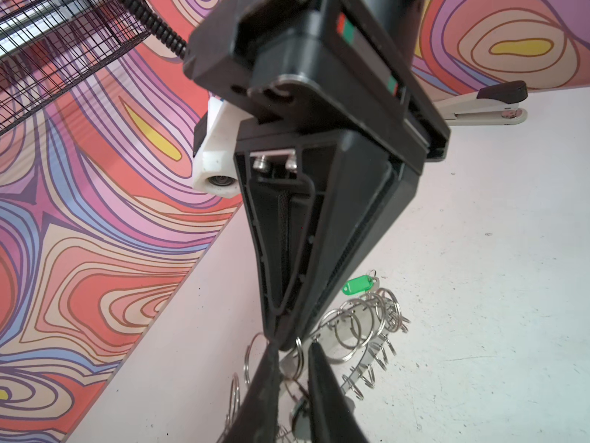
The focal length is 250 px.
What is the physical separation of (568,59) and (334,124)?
0.676 m

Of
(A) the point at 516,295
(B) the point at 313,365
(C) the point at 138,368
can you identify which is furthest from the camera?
(C) the point at 138,368

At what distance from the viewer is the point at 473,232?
35.9 cm

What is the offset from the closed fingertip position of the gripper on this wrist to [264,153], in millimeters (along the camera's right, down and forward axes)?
(-11, -74, 1)

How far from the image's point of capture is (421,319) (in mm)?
323

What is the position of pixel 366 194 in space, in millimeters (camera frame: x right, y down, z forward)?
(24, -8, 81)

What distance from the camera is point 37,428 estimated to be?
0.447 metres

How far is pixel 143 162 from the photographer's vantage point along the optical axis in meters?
0.518

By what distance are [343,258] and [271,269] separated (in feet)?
0.106

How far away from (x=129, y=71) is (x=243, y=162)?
1.734ft

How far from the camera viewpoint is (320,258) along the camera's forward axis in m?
0.084

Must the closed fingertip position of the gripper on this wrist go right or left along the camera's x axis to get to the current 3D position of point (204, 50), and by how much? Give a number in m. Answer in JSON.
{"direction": "left", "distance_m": 0.027}

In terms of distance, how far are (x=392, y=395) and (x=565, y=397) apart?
0.506ft

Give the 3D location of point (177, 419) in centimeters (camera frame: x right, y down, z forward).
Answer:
(-18.3, 28.9, 38.7)

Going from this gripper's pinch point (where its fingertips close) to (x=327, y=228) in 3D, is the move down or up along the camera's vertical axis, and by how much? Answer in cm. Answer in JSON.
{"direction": "up", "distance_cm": 4.7}

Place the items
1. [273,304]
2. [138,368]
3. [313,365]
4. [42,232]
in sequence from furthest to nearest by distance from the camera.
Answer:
[138,368]
[42,232]
[273,304]
[313,365]

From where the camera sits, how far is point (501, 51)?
1.638 ft

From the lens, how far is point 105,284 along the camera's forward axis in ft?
1.629

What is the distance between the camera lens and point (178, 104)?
54.9 centimetres

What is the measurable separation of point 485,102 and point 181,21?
61.8 centimetres

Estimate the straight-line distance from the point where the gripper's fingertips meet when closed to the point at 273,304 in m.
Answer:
0.020

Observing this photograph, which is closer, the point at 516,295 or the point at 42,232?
the point at 516,295

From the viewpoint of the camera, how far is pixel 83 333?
18.86 inches

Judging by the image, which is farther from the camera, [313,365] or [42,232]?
[42,232]

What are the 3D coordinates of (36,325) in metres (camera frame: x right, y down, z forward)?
(-0.451, 0.169, 0.429)

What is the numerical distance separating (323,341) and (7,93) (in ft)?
1.866

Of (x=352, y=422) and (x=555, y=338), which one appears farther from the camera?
(x=555, y=338)
